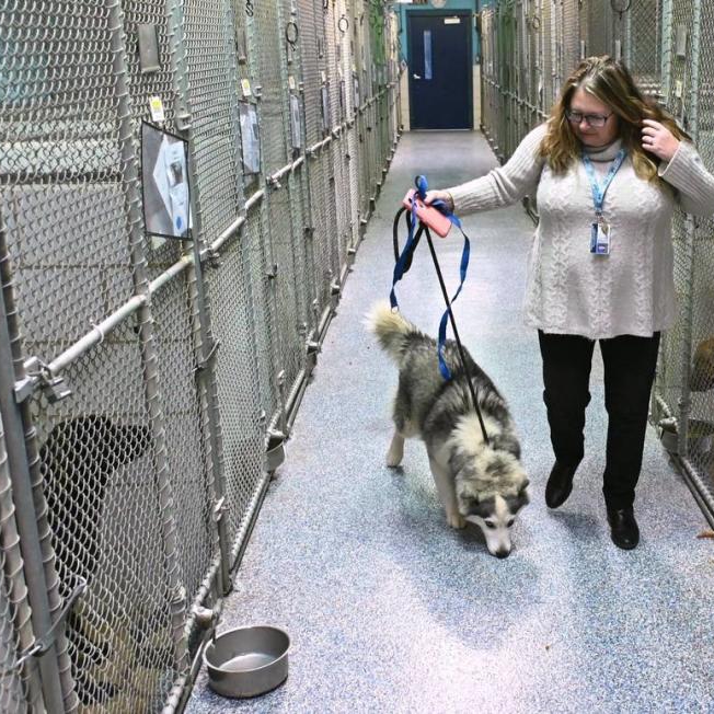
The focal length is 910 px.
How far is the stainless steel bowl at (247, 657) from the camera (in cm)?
259.2
